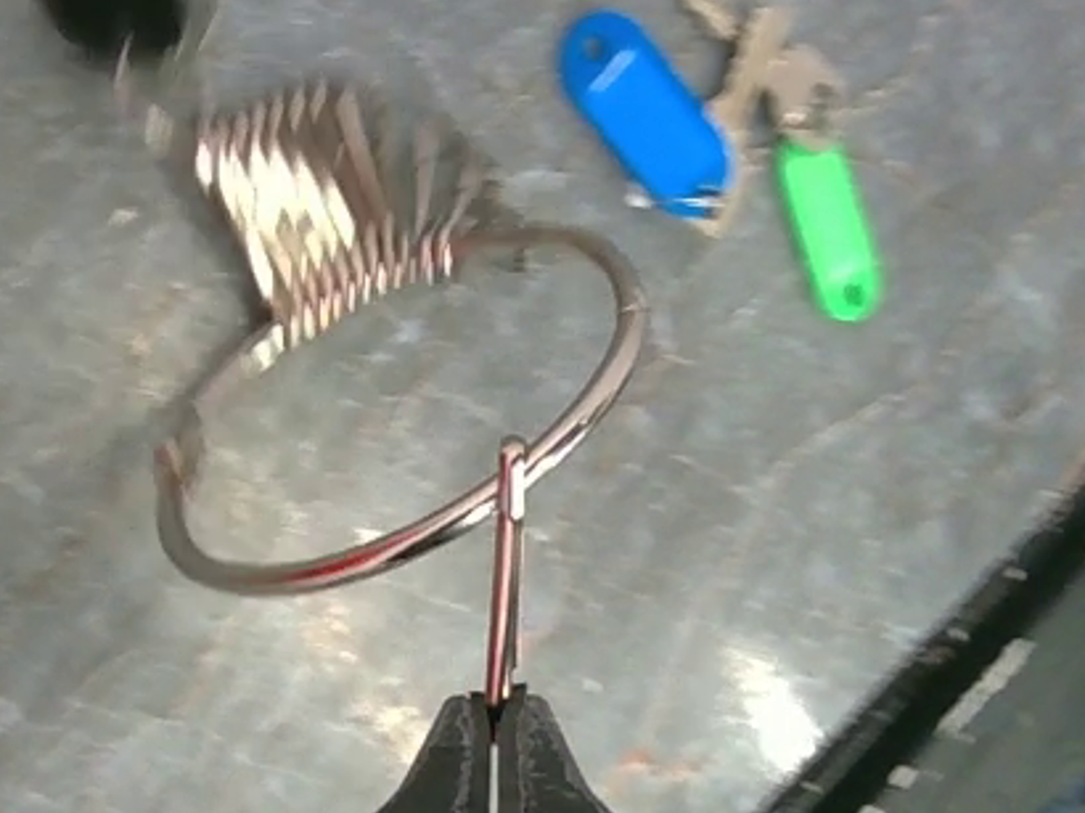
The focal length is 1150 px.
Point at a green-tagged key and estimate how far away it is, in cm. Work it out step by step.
Position in the image: (816, 170)
Edges: (808, 147), (857, 321)
Size in pixels = sqrt((857 - 808)**2 + (321 - 147)**2) = 181 px
True size ~ 4.3 cm
Distance = focal length * true size / size in pixels = 1150 * 4.3 / 181 = 27.3 cm
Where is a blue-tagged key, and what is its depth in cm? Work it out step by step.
Position in the image: (628, 91)
Edges: (574, 23), (709, 196)
Size in pixels = sqrt((709 - 574)**2 + (196 - 23)**2) = 219 px
True size ~ 4.6 cm
Distance = focal length * true size / size in pixels = 1150 * 4.6 / 219 = 24.2 cm
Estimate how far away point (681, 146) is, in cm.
24.4
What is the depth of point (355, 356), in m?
0.220
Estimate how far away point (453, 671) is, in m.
0.241
